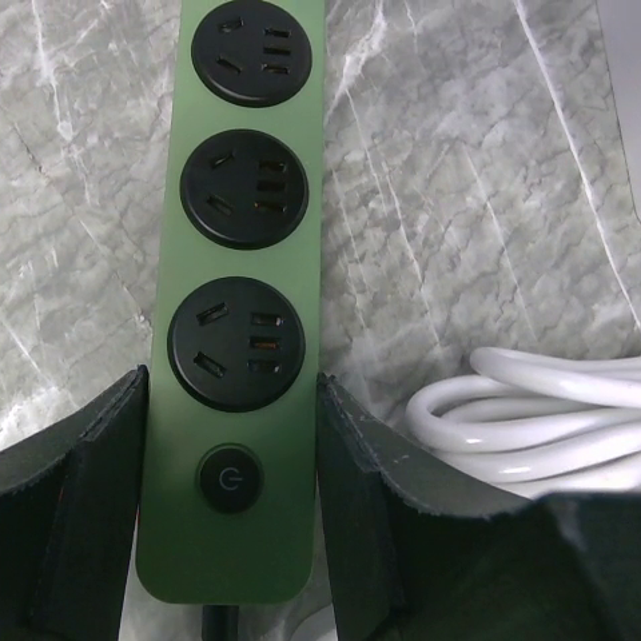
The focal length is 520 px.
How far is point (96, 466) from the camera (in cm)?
9.1
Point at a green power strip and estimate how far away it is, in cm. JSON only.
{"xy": [223, 546], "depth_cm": 12.9}
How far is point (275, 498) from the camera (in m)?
0.132
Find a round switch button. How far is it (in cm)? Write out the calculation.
Position in the image: (229, 473)
Opposite edges: (230, 446), (230, 512)
Size in pixels = 512 - 446 = 66 px
Physical size ≈ 1.6 cm
Depth = focal length · physical size / size in pixels = 520 · 1.6 / 66 = 12.6 cm
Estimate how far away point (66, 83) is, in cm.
18.4
